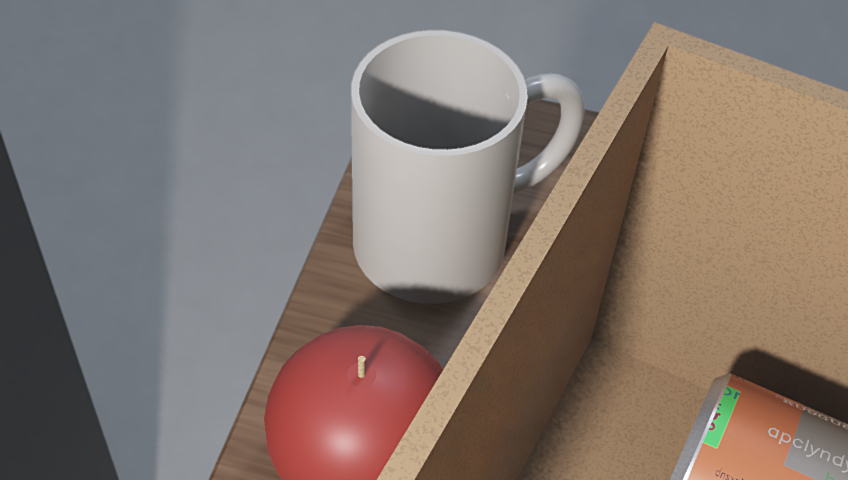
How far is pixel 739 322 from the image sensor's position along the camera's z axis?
464 mm

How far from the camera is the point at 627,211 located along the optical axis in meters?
0.449

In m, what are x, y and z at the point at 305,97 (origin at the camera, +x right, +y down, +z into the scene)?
(-0.174, -0.209, 1.788)

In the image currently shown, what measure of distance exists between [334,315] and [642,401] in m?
0.134

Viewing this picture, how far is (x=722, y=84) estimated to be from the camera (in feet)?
1.267

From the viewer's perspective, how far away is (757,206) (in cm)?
41.6

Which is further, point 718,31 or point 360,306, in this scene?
point 718,31

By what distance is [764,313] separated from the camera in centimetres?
45.3

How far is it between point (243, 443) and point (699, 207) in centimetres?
19.9

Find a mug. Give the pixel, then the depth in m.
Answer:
(451, 196), 0.472 m

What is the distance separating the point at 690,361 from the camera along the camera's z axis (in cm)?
49.5

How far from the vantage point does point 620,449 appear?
48.4 cm

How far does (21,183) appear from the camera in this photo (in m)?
1.666

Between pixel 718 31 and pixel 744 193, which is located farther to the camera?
pixel 718 31

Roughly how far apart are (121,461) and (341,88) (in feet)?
2.166

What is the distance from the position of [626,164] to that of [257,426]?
0.186 m

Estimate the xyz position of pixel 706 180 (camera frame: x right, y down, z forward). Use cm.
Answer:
(9.7, -2.0, 41.9)

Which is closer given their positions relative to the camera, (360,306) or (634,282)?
(634,282)
